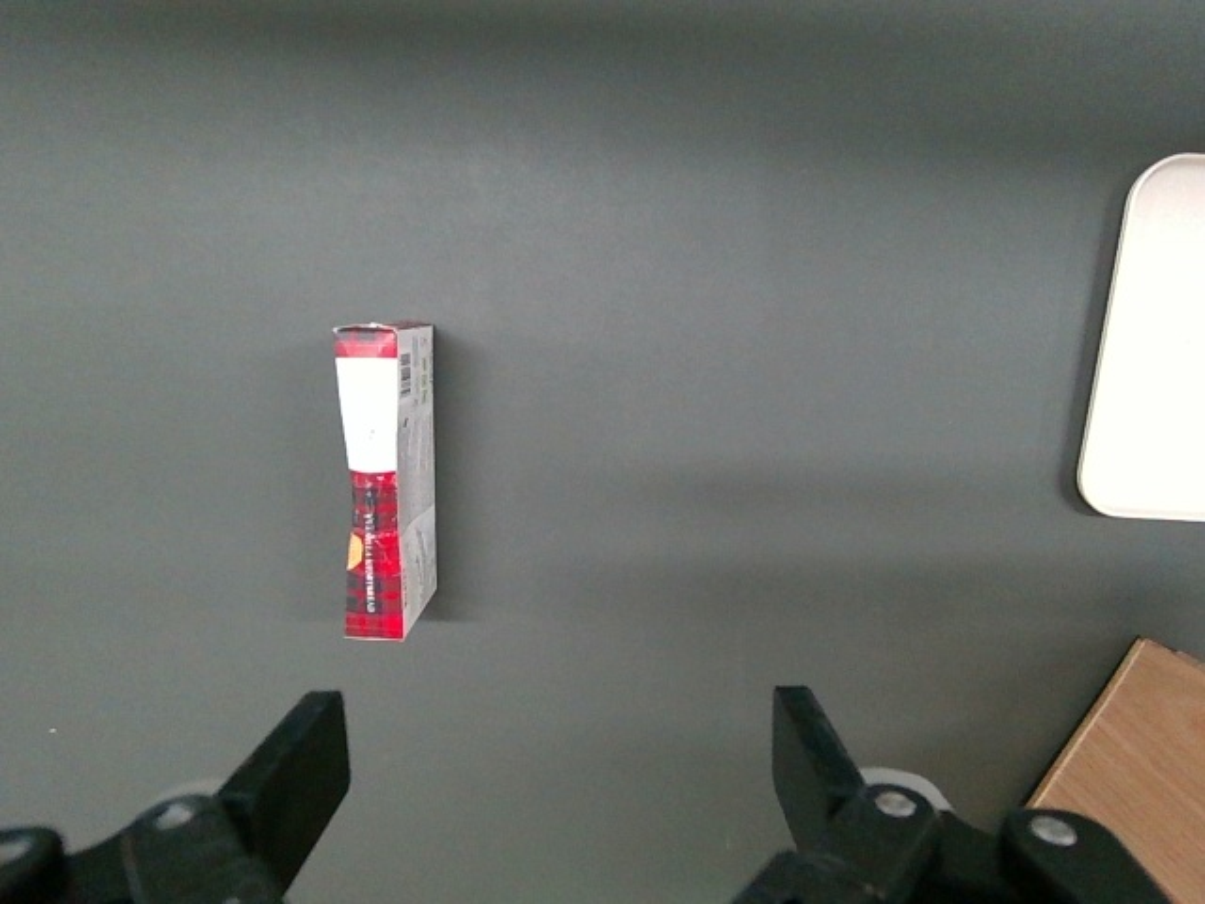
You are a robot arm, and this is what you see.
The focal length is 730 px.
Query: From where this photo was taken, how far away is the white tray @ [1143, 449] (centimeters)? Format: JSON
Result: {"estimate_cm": 53.7}
